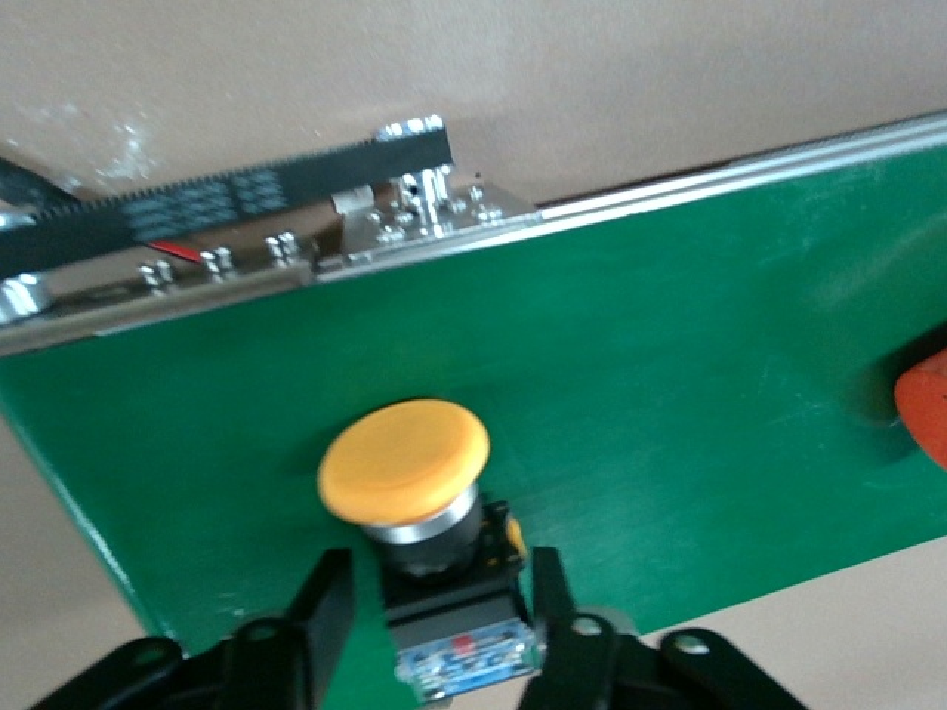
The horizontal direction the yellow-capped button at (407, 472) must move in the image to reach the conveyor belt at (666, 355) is right.
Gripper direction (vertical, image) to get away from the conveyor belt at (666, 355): down.
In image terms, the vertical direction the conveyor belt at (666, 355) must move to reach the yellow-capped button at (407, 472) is down.
